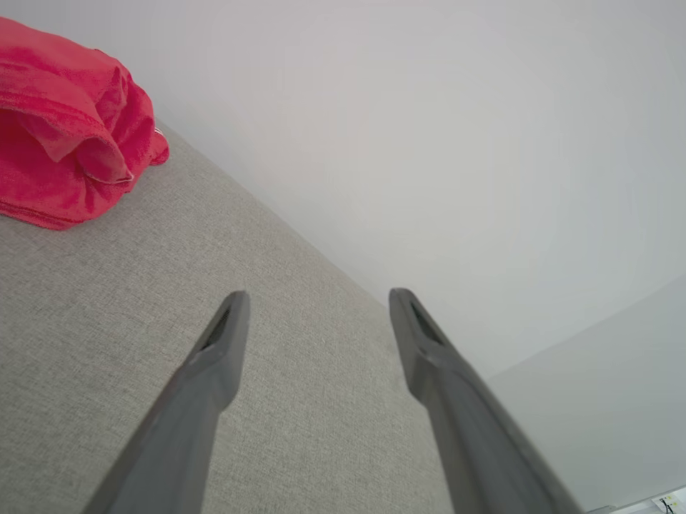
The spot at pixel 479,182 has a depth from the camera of 579 mm.
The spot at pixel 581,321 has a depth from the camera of 757 mm.
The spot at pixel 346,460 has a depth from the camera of 260 mm.
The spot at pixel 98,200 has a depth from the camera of 213 mm.
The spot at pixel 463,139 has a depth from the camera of 539 mm.
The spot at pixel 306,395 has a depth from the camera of 269 mm.
